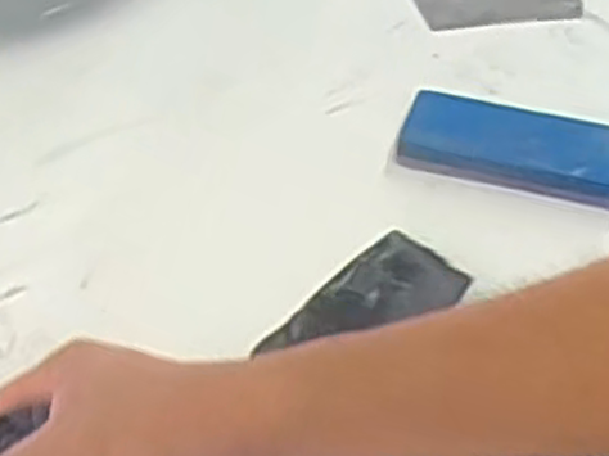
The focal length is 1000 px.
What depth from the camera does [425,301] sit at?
0.545 meters

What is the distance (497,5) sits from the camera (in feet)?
2.412

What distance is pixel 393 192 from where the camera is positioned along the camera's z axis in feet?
2.079

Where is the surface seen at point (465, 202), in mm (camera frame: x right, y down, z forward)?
(101, -16, 621)

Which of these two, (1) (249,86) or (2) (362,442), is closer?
(2) (362,442)

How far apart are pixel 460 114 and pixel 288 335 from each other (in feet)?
0.606

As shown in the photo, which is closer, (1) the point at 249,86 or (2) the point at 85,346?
(2) the point at 85,346

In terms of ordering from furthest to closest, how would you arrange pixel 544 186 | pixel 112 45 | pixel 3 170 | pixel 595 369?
pixel 112 45 > pixel 3 170 > pixel 544 186 > pixel 595 369

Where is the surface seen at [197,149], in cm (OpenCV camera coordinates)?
(-6.6, -4.9, 65.4)

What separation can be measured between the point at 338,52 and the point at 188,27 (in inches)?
4.38

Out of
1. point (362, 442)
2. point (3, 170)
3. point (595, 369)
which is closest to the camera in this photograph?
point (595, 369)

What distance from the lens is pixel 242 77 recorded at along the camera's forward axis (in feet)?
2.270

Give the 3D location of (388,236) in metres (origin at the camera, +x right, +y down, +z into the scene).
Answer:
(0.049, 0.005, 0.580)

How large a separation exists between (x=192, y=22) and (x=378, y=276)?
0.272 m

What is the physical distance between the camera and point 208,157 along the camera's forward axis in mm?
652

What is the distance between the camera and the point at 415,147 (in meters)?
0.610

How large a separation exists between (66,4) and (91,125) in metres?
0.138

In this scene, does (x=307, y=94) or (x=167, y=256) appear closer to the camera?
(x=167, y=256)

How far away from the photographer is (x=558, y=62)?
688 millimetres

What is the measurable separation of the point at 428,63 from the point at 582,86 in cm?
10.8

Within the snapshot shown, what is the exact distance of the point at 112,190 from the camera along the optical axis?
0.634 m

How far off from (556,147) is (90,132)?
0.973 ft

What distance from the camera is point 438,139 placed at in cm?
61.1
